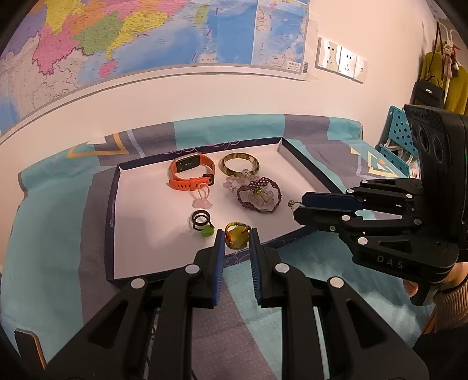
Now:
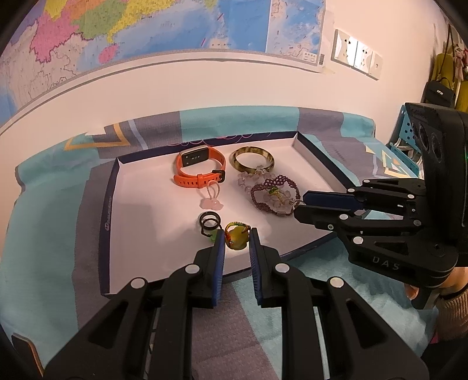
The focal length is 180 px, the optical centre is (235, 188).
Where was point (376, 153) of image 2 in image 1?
[361, 154]
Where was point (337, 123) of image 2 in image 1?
[323, 127]
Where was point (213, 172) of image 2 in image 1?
[204, 175]
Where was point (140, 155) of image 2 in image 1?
[138, 162]
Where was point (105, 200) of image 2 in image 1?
[109, 202]
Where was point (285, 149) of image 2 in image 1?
[270, 154]
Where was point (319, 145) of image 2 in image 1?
[302, 149]
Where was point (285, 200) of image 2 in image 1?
[268, 199]
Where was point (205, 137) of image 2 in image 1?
[196, 145]
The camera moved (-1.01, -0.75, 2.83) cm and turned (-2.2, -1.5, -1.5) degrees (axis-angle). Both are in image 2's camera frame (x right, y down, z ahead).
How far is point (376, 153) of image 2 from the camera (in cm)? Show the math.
Match in image 1: (361, 154)
Lens distortion: too large to triangulate
Depth ~ 35.2 cm
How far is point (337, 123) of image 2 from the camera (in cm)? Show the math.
Match in image 1: (323, 127)
Lens distortion: too large to triangulate
Depth ~ 41.3 cm
